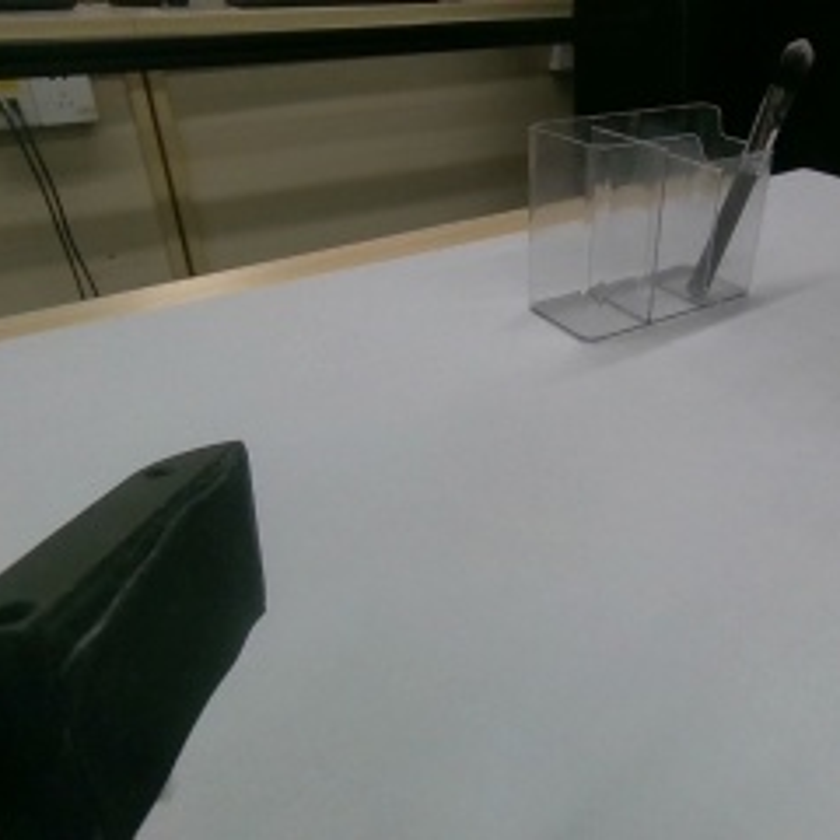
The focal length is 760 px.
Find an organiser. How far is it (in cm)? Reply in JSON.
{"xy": [645, 183], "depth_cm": 36.8}
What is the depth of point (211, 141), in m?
1.413
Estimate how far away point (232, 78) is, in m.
1.388
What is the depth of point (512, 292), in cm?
45.5
